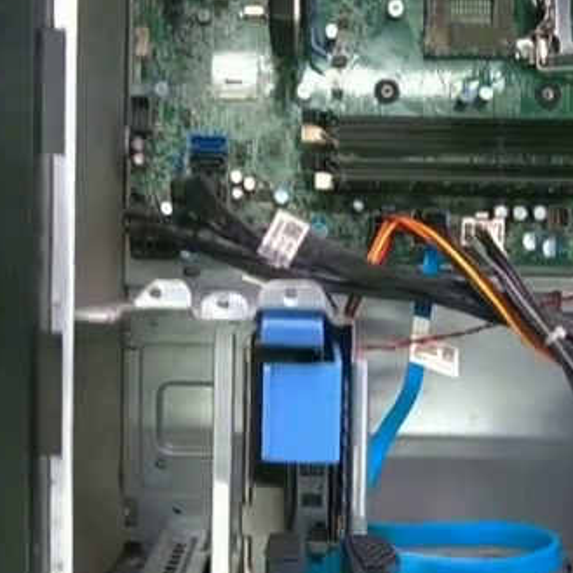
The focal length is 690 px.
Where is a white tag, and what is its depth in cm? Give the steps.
Position in the image: (286, 232)
Endpoints: (271, 264), (294, 217)
Apparent size = sqrt((294 - 271)^2 + (264 - 217)^2) = 52 px
Physical size ≈ 2.0 cm
Depth = focal length * physical size / apparent size = 690 * 2.0 / 52 = 26.5 cm
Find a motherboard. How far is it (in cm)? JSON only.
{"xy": [331, 44], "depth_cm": 32.2}
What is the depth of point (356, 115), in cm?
31.8
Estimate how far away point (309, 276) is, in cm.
26.4
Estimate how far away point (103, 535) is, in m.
0.292
